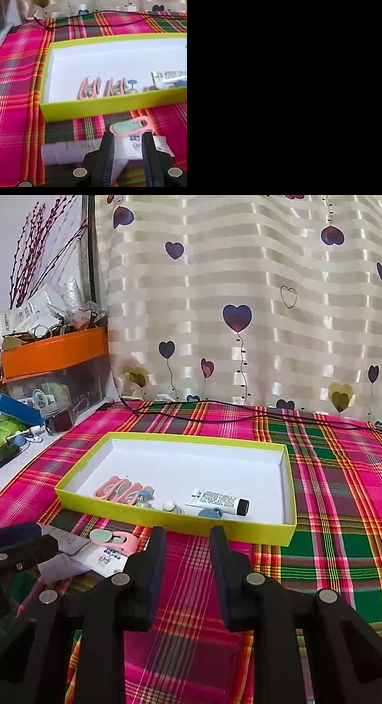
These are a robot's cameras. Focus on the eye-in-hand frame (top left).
The distance from the camera to the box near column 137, row 101 is 227 mm.
Between the surface at column 54, row 69 and the pink clip near column 131, row 127, the one closer to the camera is the pink clip near column 131, row 127.
The camera sees the surface at column 33, row 9 at a depth of 493 mm.
Seen from the camera, the surface at column 140, row 20 lies at a depth of 465 mm.
The distance between the lens and the surface at column 3, row 45 is 426 mm.
In this image, the depth of the surface at column 171, row 120 is roughly 221 mm.
As the crow flies, the surface at column 69, row 159 to the surface at column 3, row 45 is 374 mm.
